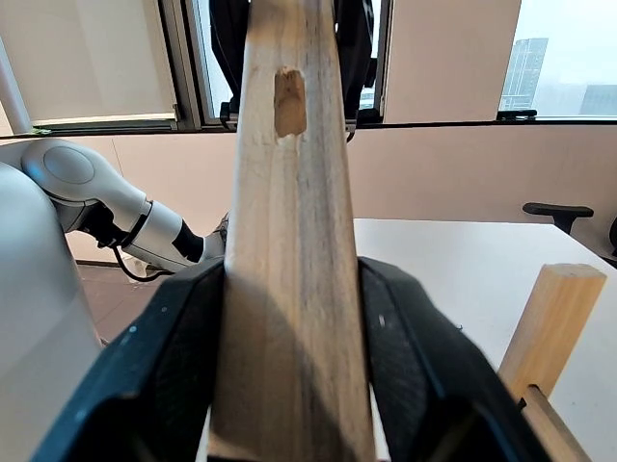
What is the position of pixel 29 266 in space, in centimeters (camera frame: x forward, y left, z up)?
(24.3, 22.6, -1.5)

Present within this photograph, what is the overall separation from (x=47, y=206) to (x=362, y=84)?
0.973 ft

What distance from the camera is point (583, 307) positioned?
18.1 centimetres

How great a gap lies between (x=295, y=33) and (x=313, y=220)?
9.4 centimetres

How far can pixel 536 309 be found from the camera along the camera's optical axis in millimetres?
192

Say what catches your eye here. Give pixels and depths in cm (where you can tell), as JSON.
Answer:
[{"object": "small mortise", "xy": [287, 101], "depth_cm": 11.5}, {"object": "office chair", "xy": [559, 211]}]

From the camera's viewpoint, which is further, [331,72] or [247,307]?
[331,72]

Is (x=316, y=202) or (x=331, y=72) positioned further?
(x=331, y=72)

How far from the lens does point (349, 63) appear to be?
15.2cm

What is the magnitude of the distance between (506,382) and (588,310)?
6.9cm

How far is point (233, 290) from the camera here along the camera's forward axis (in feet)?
0.282

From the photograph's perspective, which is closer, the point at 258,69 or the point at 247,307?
the point at 247,307

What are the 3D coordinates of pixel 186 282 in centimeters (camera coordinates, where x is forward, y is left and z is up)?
(7.2, 2.8, -0.8)

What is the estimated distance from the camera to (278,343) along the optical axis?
0.079 m

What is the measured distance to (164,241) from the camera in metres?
0.364

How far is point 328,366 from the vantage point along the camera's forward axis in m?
0.076

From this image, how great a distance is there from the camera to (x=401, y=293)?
0.069 meters

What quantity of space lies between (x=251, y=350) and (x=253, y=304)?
12 mm
